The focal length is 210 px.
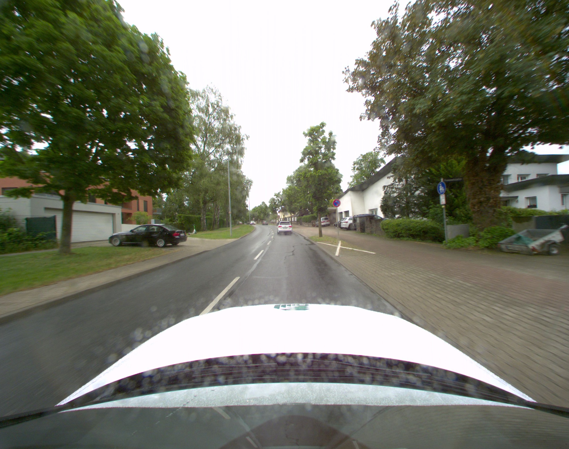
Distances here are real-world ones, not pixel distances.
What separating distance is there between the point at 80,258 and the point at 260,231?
969 inches

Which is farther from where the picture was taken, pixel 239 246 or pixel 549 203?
pixel 549 203

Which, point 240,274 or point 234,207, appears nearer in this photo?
point 240,274

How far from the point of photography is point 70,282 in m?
5.42

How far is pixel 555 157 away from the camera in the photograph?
23.6 metres

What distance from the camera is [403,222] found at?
13991mm

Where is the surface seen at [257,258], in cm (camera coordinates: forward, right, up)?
(888, -130, -146)

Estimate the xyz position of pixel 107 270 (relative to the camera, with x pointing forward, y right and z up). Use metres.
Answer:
(6.83, -5.81, -1.50)

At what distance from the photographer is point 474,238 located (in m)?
9.12

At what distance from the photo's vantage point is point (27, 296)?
14.3 feet

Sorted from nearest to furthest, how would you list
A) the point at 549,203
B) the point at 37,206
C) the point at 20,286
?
the point at 20,286
the point at 37,206
the point at 549,203

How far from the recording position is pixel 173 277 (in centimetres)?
609

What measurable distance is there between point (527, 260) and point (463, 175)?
5.00 meters

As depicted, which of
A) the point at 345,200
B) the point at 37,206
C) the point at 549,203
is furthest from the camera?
the point at 345,200

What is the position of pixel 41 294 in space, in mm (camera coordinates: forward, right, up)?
(4438, -5153, -1479)

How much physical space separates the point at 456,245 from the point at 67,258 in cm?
1610

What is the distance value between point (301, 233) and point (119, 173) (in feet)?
59.8

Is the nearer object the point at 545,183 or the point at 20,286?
the point at 20,286

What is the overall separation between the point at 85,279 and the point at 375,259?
889cm

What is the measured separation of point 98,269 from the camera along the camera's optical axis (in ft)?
22.7

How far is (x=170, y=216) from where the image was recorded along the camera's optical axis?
52868 mm

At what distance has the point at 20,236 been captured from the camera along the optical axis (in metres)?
12.4

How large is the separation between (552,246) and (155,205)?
61.9 m
